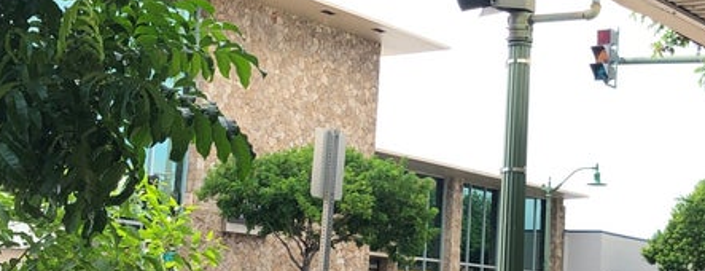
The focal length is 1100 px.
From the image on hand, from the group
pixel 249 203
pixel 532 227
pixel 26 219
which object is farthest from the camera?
pixel 532 227

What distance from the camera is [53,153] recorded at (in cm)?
350

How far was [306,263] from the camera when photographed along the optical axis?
3161cm

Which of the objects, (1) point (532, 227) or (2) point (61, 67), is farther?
(1) point (532, 227)

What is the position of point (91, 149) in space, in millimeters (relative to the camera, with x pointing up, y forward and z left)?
(-42, 3502, 816)

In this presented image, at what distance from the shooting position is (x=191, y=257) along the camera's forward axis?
5935mm

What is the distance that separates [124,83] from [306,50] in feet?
111

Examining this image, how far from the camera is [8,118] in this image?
3.22m

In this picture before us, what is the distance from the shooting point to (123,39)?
159 inches

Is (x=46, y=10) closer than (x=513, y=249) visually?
Yes

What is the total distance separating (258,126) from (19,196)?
31470mm

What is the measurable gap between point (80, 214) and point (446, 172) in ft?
139

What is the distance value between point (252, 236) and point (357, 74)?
761 centimetres

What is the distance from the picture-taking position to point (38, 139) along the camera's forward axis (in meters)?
3.50

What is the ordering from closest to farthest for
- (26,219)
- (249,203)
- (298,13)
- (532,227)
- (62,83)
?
(62,83) → (26,219) → (249,203) → (298,13) → (532,227)

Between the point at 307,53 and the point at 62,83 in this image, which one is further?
the point at 307,53

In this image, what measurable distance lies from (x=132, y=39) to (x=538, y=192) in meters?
49.4

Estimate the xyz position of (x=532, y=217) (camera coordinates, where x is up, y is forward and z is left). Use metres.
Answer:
(-3.96, 52.67, -8.67)

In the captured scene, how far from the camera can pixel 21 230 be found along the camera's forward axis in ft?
16.7

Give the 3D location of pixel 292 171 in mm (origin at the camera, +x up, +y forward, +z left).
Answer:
(-1030, 31798, 1732)

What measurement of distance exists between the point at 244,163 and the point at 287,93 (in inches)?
1275

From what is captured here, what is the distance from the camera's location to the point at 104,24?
4.04 m

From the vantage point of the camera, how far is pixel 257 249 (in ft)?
114
